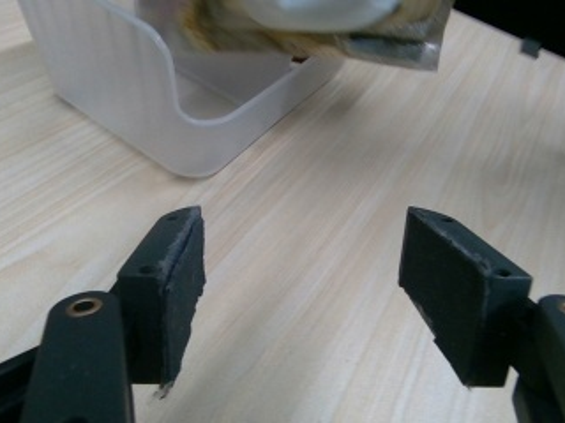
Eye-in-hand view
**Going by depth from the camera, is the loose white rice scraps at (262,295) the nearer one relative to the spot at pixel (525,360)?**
I don't see the loose white rice scraps anywhere in the frame.

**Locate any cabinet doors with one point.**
I can't find the cabinet doors in this picture.

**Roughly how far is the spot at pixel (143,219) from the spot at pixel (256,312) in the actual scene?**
0.077 m

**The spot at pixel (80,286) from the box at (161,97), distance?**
0.094 m

